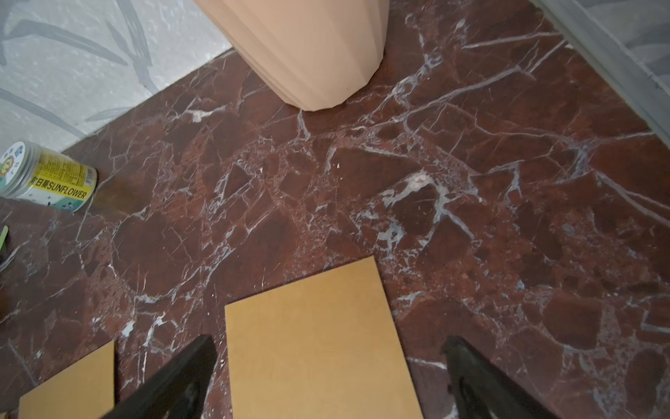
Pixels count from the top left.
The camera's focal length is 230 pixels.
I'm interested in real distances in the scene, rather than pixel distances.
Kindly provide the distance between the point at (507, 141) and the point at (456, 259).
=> 4.5 inches.
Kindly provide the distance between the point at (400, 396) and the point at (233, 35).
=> 12.4 inches.
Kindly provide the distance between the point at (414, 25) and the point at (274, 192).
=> 10.1 inches.
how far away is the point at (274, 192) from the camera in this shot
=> 11.3 inches.
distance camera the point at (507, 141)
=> 8.7 inches.
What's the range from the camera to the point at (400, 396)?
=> 7.5 inches.
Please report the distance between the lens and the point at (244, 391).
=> 9.1 inches.
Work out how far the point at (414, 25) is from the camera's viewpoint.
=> 11.4 inches.
